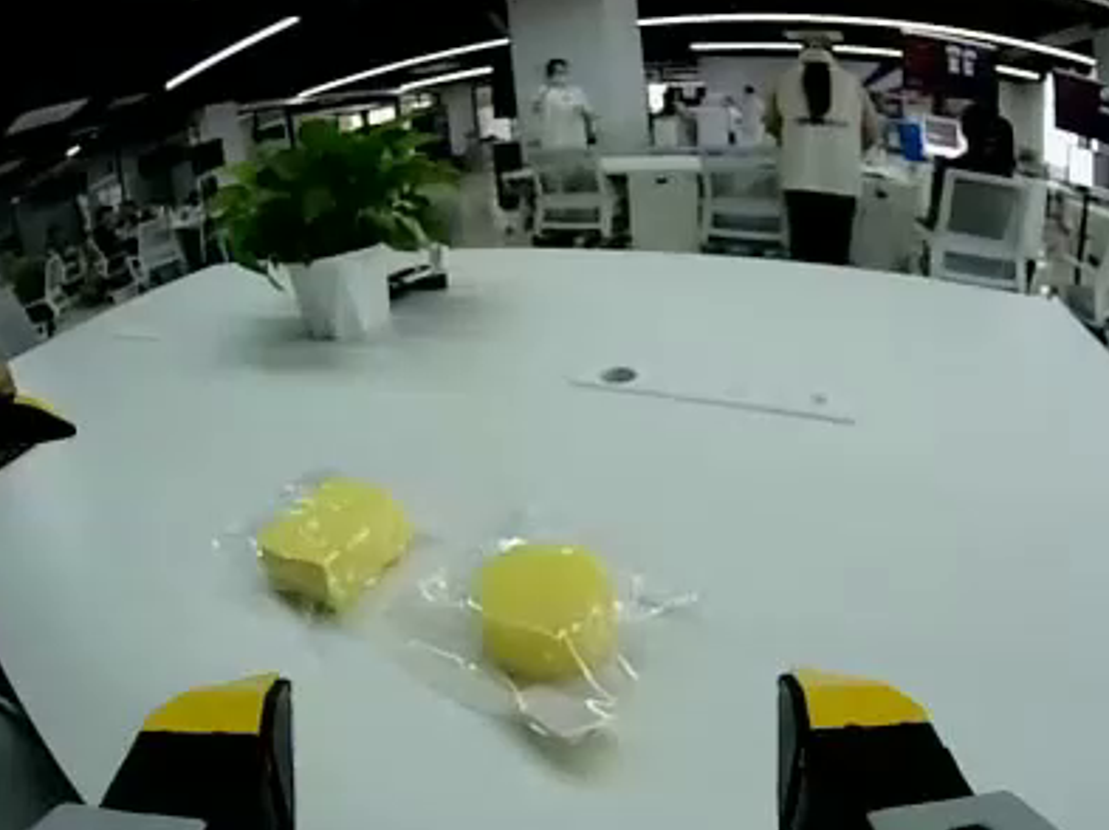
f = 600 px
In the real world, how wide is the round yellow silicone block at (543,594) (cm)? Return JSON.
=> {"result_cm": 6.9}
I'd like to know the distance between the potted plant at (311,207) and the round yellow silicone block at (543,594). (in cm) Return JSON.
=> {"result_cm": 61.6}
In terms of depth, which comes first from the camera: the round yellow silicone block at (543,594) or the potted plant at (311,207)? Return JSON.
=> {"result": "round yellow silicone block"}
